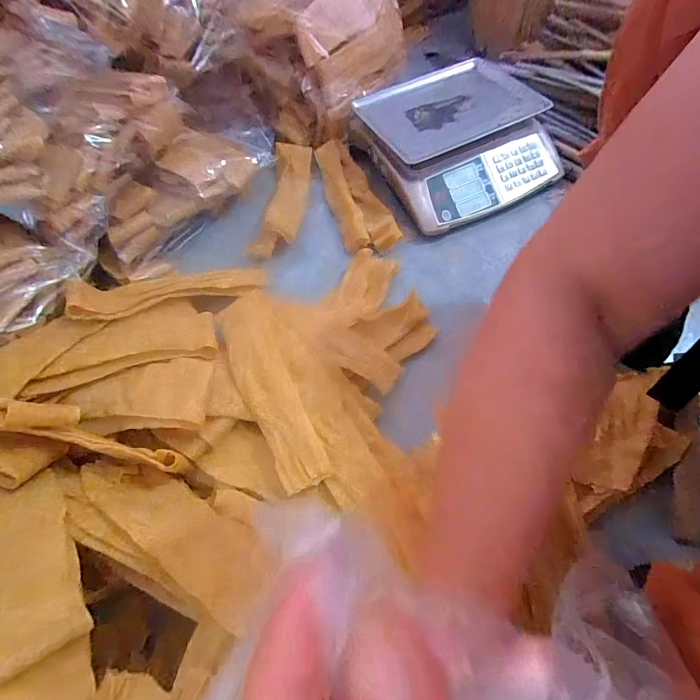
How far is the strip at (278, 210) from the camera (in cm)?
74.9
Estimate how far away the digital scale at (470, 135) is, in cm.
76.4
